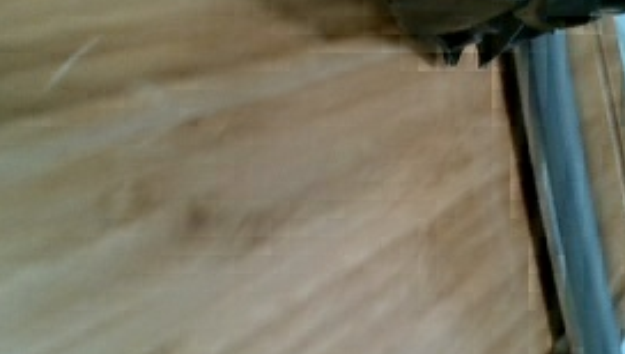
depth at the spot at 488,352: 7.7in
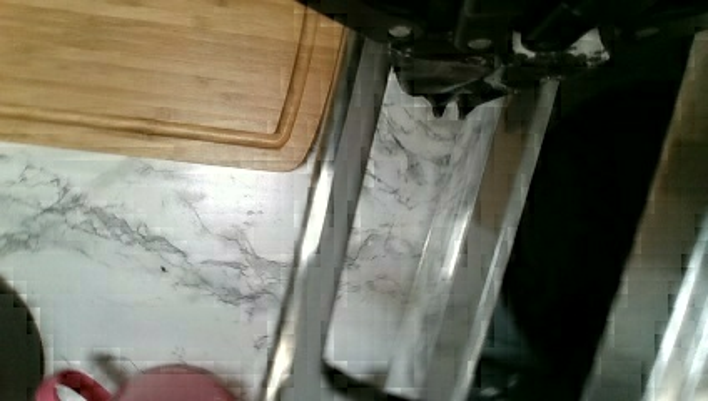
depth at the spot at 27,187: 13.2in
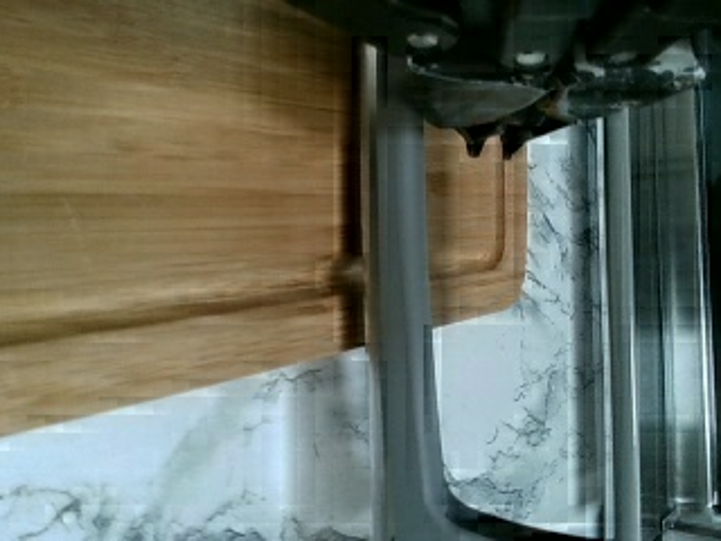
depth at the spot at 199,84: 5.8in
